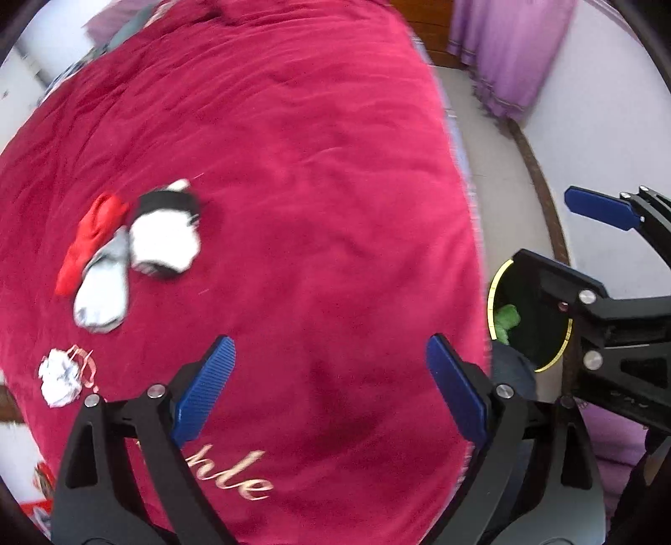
foreground pick, the spot at column 455, row 94 vs the spot at column 224, row 396: spot at column 224, row 396
closest to lens, the spot at column 447, row 91 or the spot at column 342, row 232: spot at column 342, row 232
the spot at column 462, row 168 observed depth (cm): 26.6
true distance the spot at column 224, row 396 to the spot at column 462, row 168 (cm): 33.6
depth reading for the spot at column 312, row 232 (cm): 18.9
the spot at column 302, row 149 z distance from camera (cm): 22.1
